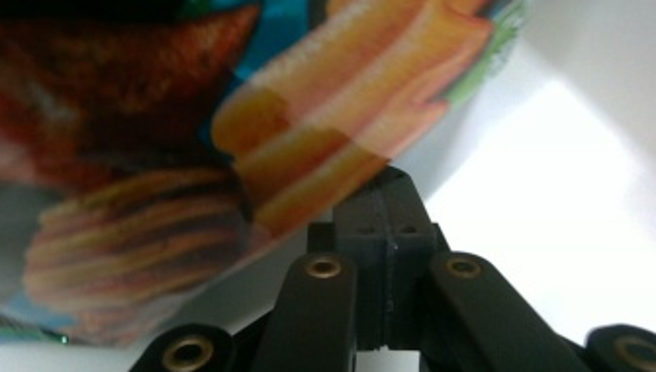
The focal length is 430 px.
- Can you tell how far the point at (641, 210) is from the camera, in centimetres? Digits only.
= 13.9
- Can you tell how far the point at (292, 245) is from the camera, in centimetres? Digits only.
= 10.9
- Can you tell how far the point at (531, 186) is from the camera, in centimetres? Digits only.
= 13.8
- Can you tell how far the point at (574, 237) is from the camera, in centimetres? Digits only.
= 13.3
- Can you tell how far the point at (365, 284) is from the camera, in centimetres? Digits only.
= 7.9
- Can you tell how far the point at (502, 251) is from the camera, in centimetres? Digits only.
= 12.9
